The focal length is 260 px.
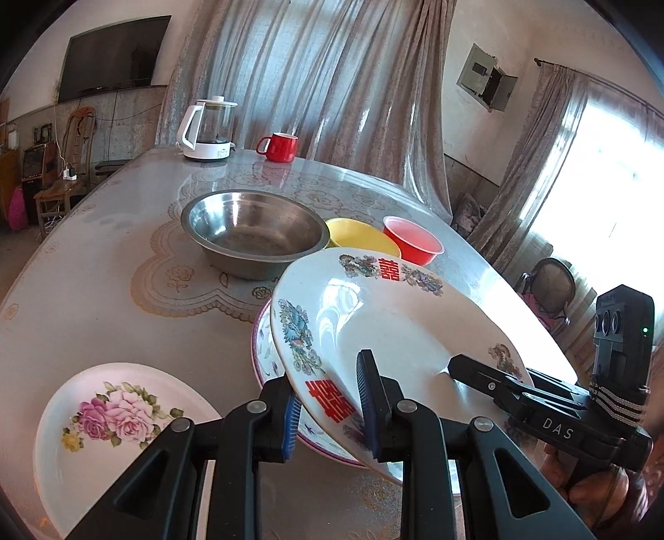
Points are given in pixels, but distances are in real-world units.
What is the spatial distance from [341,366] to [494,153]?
3.097 meters

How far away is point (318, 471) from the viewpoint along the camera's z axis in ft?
0.478

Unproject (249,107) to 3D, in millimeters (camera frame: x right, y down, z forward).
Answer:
(-556, -1259, 1367)

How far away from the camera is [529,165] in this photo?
64.19 inches

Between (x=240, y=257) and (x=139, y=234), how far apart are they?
19.0cm

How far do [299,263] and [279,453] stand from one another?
11.5 centimetres

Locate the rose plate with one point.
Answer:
(104, 420)

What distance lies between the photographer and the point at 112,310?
0.175 metres

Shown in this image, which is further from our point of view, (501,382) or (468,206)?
(468,206)

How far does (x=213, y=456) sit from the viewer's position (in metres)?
0.062

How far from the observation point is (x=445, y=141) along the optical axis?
2024mm

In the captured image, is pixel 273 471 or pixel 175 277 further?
pixel 175 277

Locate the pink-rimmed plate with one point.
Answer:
[266, 353]

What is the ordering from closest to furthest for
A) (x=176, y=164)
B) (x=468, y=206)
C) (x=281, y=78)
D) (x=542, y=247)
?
(x=176, y=164) → (x=281, y=78) → (x=542, y=247) → (x=468, y=206)

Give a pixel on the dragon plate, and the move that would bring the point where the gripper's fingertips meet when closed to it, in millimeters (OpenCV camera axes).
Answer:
(399,316), offset (55, -14, 68)

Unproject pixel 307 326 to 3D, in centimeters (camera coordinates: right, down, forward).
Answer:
(-1.2, 1.9, 13.1)

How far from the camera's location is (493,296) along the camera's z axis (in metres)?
0.465

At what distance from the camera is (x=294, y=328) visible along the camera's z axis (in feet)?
0.391

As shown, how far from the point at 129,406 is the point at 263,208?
0.933 ft

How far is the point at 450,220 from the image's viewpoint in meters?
2.063
